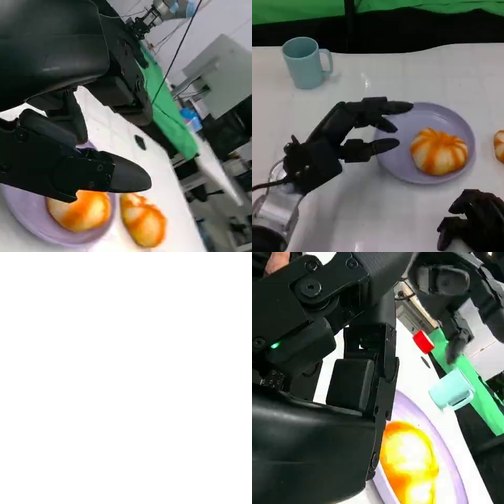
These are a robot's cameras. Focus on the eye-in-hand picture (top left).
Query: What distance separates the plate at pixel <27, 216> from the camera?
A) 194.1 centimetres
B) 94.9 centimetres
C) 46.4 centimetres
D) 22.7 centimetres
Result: D
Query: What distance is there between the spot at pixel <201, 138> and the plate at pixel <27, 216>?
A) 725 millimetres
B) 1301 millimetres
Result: B
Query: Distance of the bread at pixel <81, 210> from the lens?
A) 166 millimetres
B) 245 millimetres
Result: B
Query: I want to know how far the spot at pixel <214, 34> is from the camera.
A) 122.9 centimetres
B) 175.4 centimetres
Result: B
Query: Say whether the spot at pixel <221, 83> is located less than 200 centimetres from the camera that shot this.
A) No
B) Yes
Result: B
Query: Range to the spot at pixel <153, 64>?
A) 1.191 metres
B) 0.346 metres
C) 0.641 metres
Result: A
